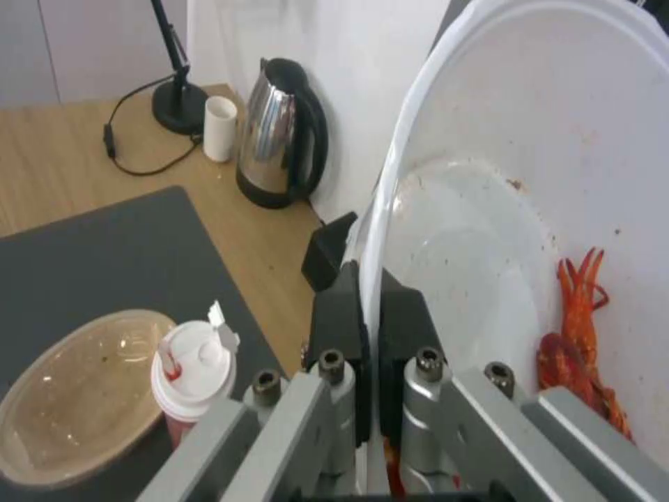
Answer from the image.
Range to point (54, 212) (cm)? 60.8 cm
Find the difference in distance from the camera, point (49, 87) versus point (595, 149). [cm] 91.3 cm
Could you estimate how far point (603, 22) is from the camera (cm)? 15.1 cm
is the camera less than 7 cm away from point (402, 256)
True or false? false
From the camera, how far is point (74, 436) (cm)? 43.9 cm
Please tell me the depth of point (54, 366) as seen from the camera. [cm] 44.3 cm
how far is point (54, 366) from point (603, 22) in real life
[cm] 60.7 cm
